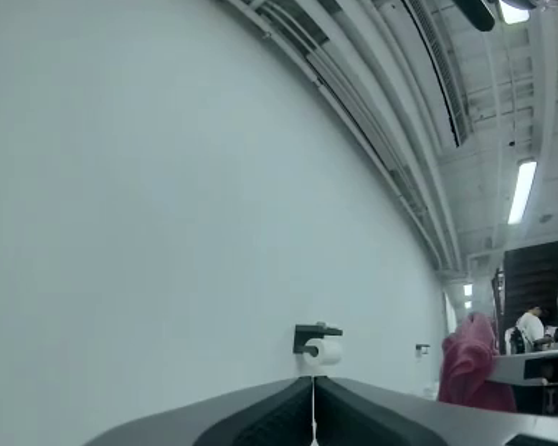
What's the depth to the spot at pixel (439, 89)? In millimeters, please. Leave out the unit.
1204

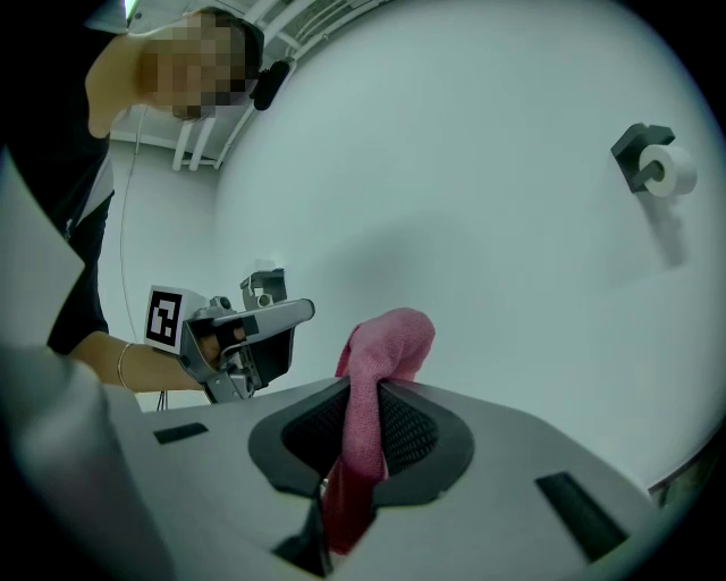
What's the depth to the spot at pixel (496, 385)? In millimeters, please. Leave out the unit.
254

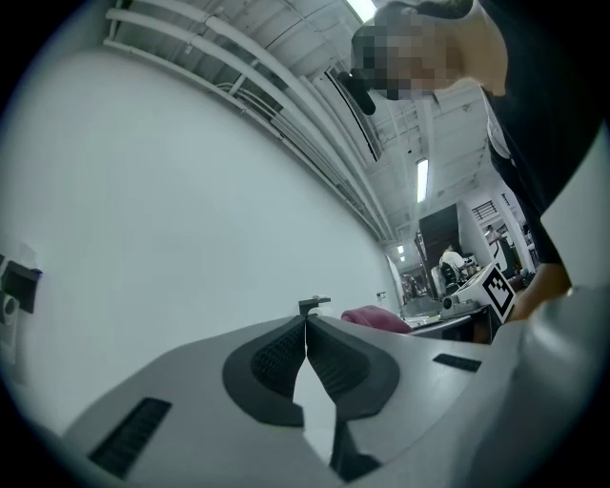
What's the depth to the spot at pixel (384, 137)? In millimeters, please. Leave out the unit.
1554

